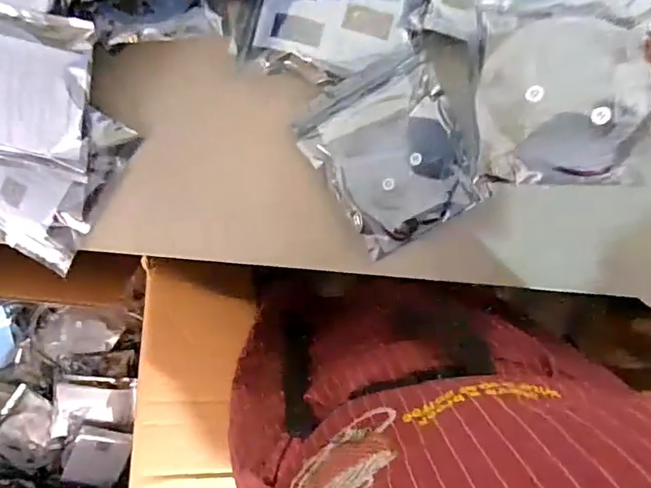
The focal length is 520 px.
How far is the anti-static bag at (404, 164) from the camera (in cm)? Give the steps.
Opposite edges: (296, 145), (465, 50)
True size ~ 16.6 cm
Apparent size = sqrt((465 - 296)**2 + (145 - 50)**2) = 194 px
Depth = focal length * true size / apparent size = 520 * 16.6 / 194 = 44.5 cm
